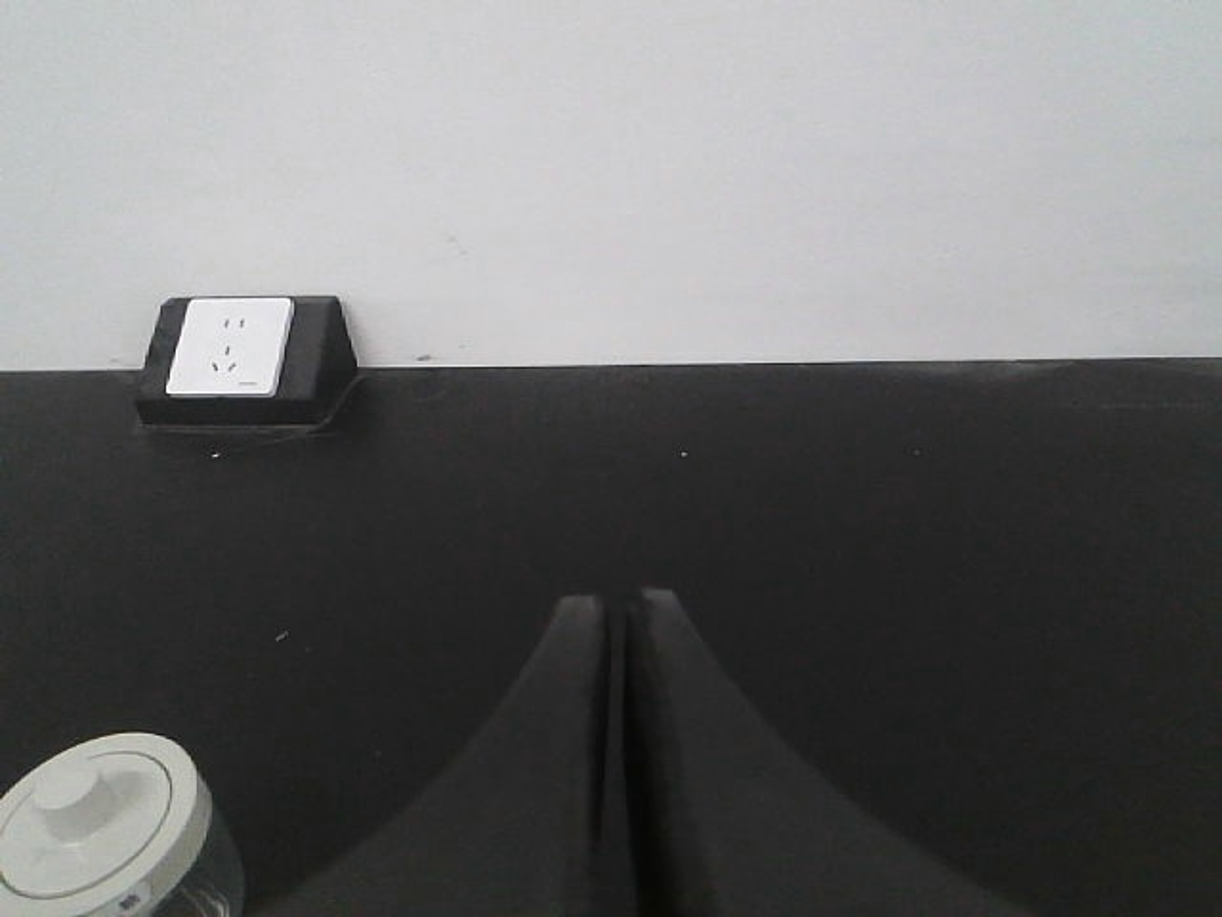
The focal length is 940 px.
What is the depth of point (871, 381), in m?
0.717
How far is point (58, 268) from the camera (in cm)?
78.2
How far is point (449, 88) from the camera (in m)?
0.659
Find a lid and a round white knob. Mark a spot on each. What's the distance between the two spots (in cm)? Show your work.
Lid: at (104, 826), depth ~ 34.6 cm
Round white knob: at (73, 797), depth ~ 33.8 cm
Offset in the image plane ~ 1.5 cm
Depth offset = 34.6 - 33.8 = 0.8 cm
Total distance = sqrt(offset in the image plane**2 + depth offset**2) = sqrt(1.5**2 + 0.8**2) = 1.7 cm
